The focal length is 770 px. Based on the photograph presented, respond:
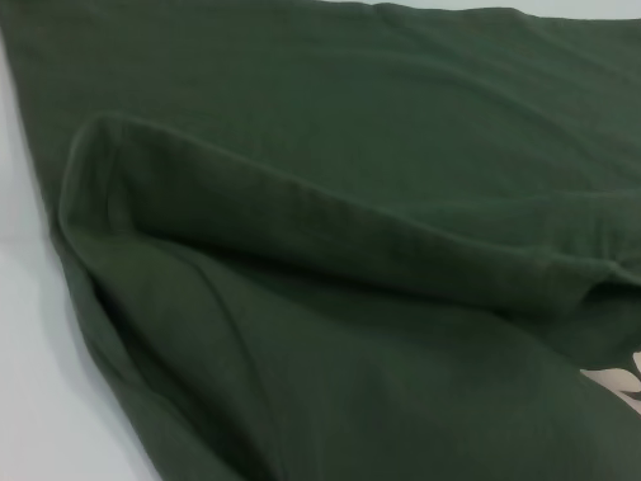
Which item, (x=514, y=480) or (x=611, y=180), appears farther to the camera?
(x=611, y=180)

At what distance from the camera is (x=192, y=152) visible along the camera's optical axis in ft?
0.881

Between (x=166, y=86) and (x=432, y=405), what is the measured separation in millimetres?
208

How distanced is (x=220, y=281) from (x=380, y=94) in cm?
19.1

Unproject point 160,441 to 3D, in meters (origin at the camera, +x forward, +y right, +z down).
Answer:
(0.220, -0.046, 0.058)

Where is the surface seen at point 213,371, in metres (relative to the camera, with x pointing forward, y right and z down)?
(0.242, -0.034, 0.041)

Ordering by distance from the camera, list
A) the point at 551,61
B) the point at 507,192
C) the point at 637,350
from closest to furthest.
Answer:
the point at 637,350 → the point at 507,192 → the point at 551,61

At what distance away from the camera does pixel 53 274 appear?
0.861 feet

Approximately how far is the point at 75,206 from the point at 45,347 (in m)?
0.059

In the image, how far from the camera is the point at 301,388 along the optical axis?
245 mm

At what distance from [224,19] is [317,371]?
0.267 m

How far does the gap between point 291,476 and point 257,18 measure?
1.025 ft

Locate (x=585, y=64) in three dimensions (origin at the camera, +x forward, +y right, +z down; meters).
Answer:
(0.530, 0.175, -0.117)

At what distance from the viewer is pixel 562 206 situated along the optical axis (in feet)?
1.198

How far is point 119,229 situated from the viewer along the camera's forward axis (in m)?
0.281

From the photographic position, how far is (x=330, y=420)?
0.787 ft

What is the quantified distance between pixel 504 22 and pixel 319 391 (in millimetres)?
388

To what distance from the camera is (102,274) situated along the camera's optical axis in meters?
0.262

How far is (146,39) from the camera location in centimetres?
40.6

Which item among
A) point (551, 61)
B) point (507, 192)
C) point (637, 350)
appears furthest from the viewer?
point (551, 61)

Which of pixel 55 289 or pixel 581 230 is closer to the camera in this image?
pixel 55 289

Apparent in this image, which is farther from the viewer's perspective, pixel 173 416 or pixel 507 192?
pixel 507 192

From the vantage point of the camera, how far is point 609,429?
268 millimetres
